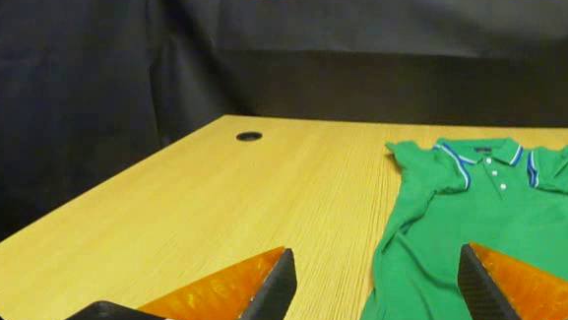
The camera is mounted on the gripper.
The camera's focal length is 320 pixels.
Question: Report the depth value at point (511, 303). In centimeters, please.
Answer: 7.3 centimeters

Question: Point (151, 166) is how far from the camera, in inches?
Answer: 21.5 inches

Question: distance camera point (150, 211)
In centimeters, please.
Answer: 40.9 centimeters

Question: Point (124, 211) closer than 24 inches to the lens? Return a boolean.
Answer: True

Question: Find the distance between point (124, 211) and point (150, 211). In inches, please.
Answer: 1.7 inches

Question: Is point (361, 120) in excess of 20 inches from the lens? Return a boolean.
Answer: True

